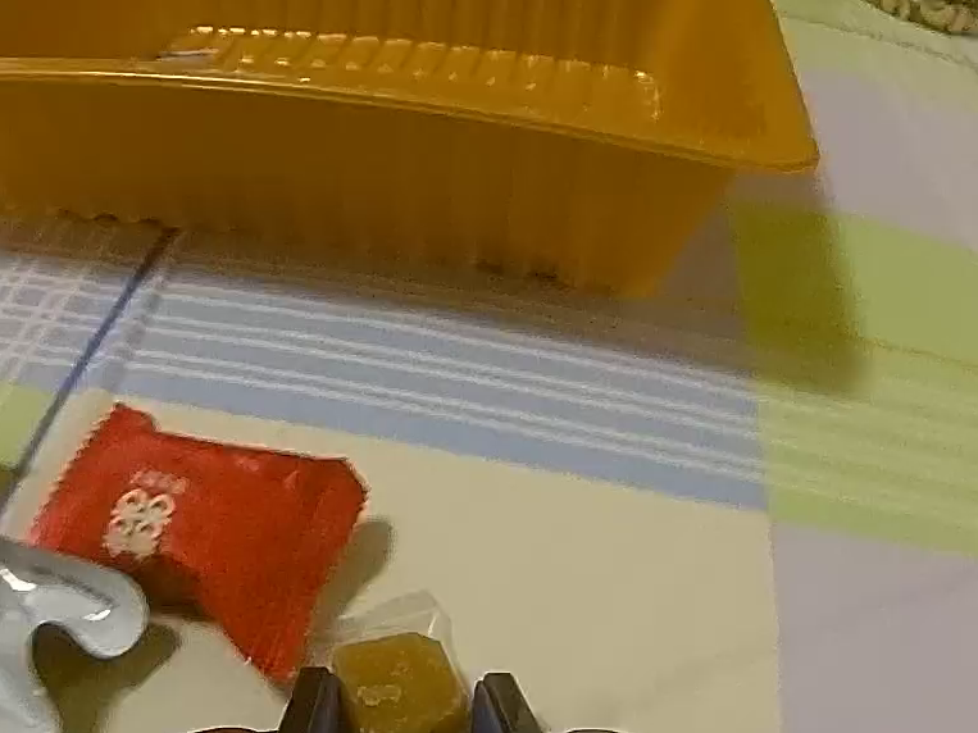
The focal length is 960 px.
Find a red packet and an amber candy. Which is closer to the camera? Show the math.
Red packet: at (200, 526), depth ≈ 17.6 cm
Amber candy: at (400, 692), depth ≈ 13.5 cm
Depths: 13.5 < 17.6
Closer: amber candy
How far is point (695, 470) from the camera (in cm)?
22.1
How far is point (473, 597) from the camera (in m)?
0.194
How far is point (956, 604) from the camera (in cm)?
19.5
